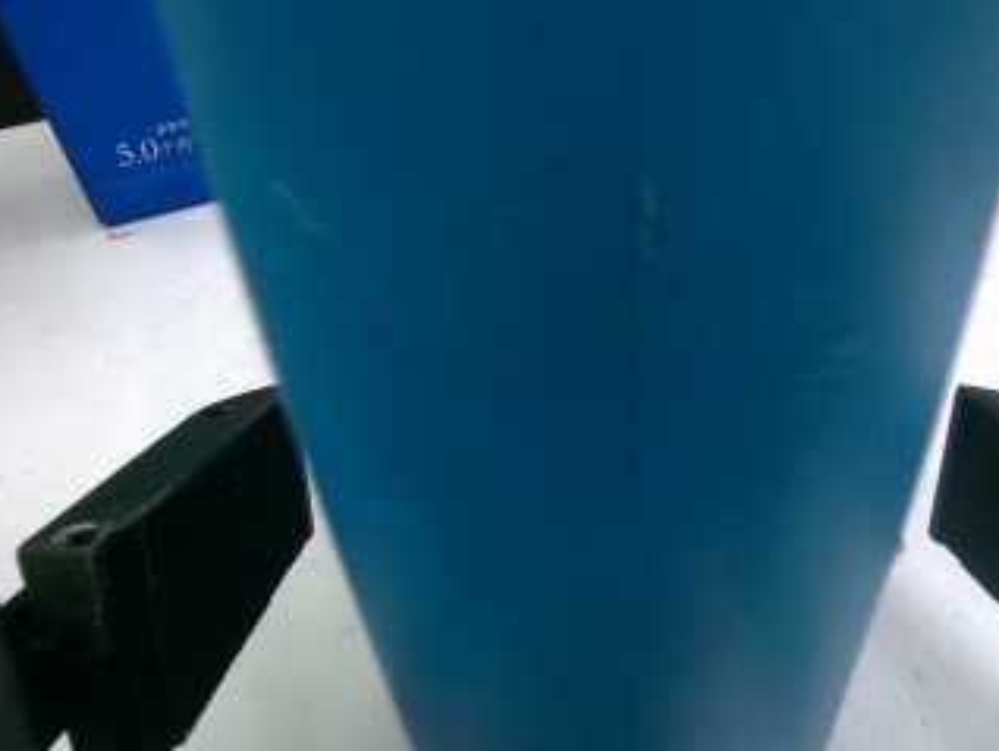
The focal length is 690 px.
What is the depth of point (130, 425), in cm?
20.5
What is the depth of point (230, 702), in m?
0.137
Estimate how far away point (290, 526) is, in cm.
9.3
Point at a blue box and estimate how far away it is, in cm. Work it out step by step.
Pixel: (86, 42)
Opposite edges: (52, 121), (167, 63)
Size in pixels = sqrt((167 - 52)^2 + (121 - 63)^2) = 129 px
Real size: about 5.3 cm
Depth = focal length * real size / size in pixels = 690 * 5.3 / 129 = 28.3 cm
